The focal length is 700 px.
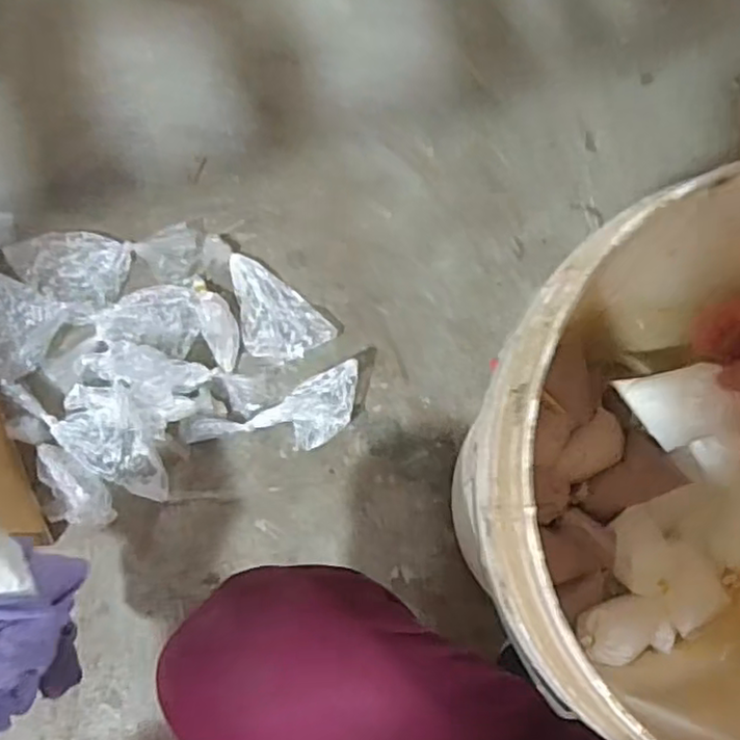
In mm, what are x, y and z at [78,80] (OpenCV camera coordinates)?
(-270, -262, 732)

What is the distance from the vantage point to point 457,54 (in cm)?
73.3

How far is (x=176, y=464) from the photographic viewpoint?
64.8cm

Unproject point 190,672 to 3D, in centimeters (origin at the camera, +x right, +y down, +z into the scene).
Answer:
(-9.4, 16.2, 35.8)

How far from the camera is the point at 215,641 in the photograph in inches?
13.95

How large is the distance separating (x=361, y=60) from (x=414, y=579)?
0.509 m

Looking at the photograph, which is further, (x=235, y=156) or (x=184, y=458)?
(x=235, y=156)

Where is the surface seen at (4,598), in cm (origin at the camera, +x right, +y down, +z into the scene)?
(-21.9, 14.1, 42.4)

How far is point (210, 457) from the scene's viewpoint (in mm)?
653

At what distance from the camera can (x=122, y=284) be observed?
2.259 feet

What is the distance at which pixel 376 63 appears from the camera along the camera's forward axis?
739 millimetres

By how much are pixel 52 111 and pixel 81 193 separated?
3.24 inches

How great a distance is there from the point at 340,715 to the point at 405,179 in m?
0.529

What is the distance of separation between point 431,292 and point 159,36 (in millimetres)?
357

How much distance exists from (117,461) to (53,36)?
41.0 centimetres

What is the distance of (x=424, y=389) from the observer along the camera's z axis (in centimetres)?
68.6

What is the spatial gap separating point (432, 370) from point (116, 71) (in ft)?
1.350

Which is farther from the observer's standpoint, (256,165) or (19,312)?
(256,165)

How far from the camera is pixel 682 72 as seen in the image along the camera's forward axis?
2.436ft

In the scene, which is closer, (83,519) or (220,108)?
(83,519)

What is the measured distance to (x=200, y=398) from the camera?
649mm
